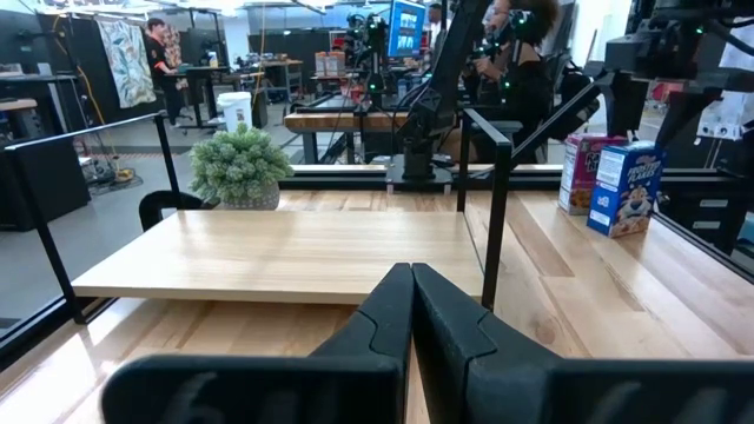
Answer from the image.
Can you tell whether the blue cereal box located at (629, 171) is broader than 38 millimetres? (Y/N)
Y
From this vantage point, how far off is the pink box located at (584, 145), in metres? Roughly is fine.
It's 0.56 metres away.
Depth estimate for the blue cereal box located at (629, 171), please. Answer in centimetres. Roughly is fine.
That's 50 centimetres.
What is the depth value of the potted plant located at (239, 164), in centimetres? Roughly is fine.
56 centimetres.
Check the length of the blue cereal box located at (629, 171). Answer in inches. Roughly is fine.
I'd guess 5 inches.
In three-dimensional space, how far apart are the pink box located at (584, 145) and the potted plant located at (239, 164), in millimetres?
Somewhere around 510 millimetres.
